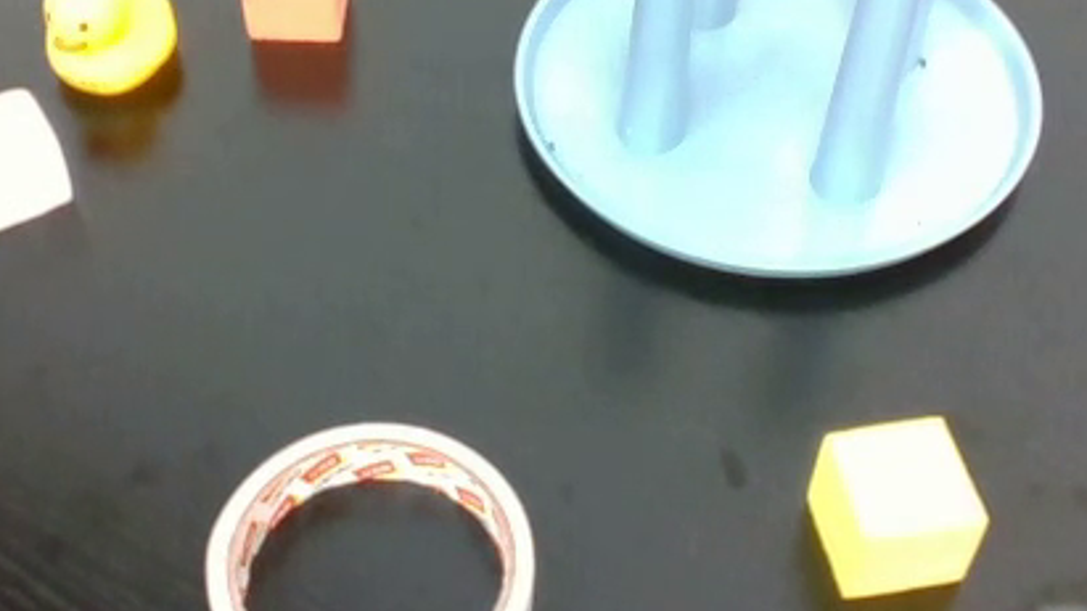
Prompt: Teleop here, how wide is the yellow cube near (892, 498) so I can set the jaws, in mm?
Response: ~48 millimeters

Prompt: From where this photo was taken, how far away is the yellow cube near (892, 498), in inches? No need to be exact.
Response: ~17 inches

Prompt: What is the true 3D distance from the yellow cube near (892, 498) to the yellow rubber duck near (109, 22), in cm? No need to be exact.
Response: ~34 centimeters

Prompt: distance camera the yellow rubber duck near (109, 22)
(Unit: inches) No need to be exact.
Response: ~23 inches

